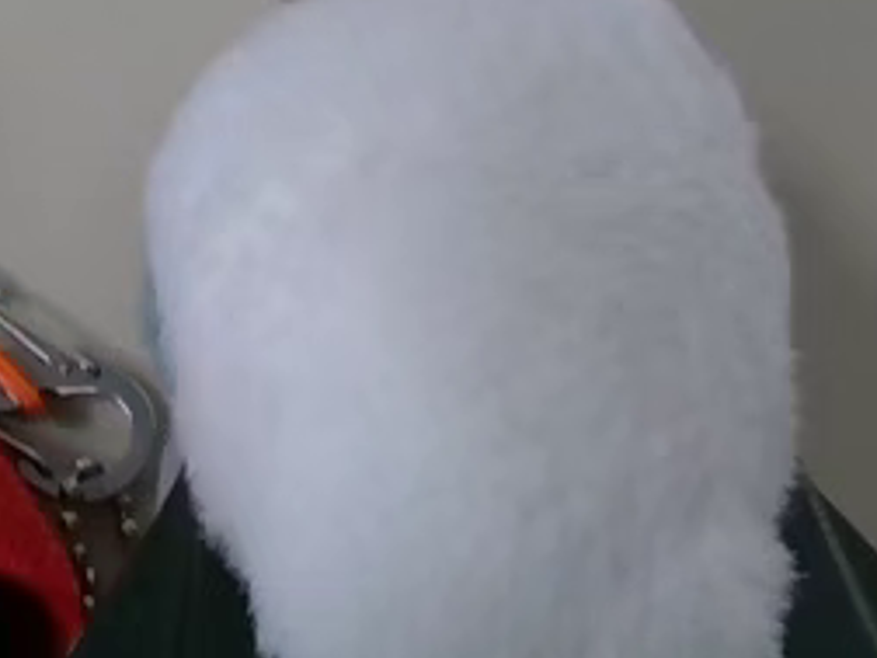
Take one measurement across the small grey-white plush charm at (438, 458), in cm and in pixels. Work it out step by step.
True span: about 3.0 cm
Edges: (190, 470), (792, 442)
Apparent span = sqrt((792 - 190)^2 + (470 - 442)^2) = 603 px
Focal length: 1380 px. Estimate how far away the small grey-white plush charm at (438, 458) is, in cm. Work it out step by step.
Distance = focal length * true span / apparent span = 1380 * 3.0 / 603 = 6.9 cm
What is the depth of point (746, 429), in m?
0.067
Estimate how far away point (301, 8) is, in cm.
7.4
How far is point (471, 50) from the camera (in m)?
0.068
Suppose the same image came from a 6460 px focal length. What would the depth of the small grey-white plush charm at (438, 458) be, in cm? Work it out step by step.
Distance = focal length * true span / apparent span = 6460 * 3.0 / 603 = 32.1 cm
